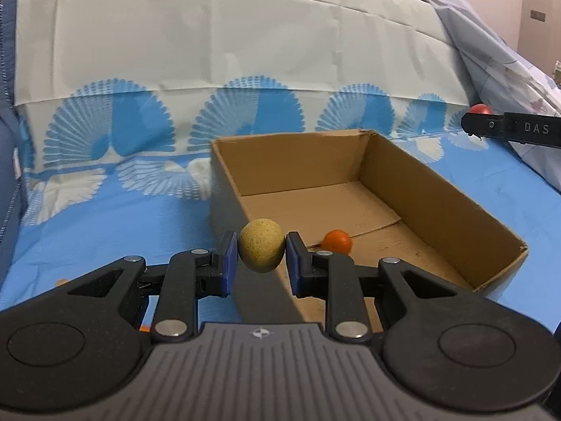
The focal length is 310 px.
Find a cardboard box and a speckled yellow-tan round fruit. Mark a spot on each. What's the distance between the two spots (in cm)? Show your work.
Cardboard box: pixel (316, 183), depth: about 52.6 cm
Speckled yellow-tan round fruit: pixel (261, 243), depth: about 13.9 cm
Gap across the image: about 9.3 cm
Depth gap = 52.6 - 13.9 = 38.7 cm
Total distance = sqrt(gap across the image^2 + depth gap^2) = sqrt(9.3^2 + 38.7^2) = 39.8 cm
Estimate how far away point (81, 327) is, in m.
0.053
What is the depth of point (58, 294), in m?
0.063
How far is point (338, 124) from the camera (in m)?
0.754
